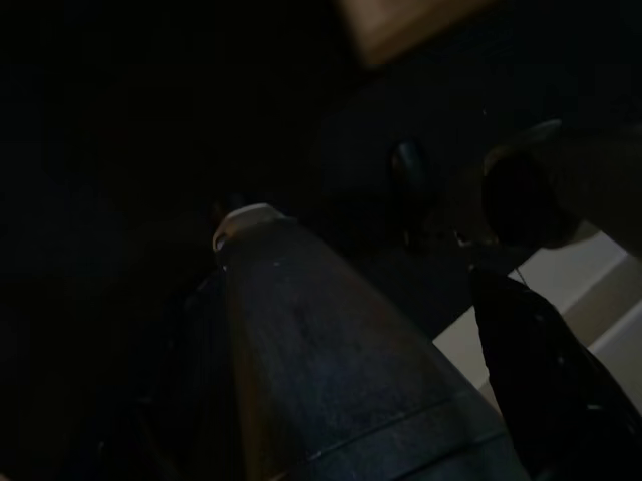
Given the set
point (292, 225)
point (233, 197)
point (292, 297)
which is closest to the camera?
point (292, 297)

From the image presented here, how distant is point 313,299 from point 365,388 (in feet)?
0.142

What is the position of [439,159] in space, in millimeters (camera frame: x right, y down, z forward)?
(195, -132, 690)

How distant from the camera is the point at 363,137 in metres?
0.659

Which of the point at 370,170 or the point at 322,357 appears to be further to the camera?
the point at 370,170

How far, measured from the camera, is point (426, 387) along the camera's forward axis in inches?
4.32

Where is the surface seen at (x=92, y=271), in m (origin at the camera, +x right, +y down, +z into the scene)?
(-0.338, 0.049, 0.595)

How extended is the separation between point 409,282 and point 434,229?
0.342ft

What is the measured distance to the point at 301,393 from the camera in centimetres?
11.3

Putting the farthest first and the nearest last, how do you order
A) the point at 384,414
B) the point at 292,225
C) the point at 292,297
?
the point at 292,225 → the point at 292,297 → the point at 384,414

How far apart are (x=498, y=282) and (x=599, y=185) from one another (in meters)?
0.181

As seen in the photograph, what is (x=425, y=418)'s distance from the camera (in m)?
0.102

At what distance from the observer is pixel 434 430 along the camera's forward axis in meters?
0.099

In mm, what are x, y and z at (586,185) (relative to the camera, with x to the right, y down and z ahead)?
(155, -31, 241)

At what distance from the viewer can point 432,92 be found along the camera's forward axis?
67.4 cm

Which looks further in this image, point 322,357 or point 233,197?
point 233,197

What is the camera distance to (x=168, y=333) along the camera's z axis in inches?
3.12

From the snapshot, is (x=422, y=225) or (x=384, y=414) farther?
(x=422, y=225)

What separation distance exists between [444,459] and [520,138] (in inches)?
11.51

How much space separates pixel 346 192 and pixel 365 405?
0.572 meters

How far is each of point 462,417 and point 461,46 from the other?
709 mm

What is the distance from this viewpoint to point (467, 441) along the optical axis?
0.096m

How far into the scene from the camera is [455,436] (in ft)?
0.318
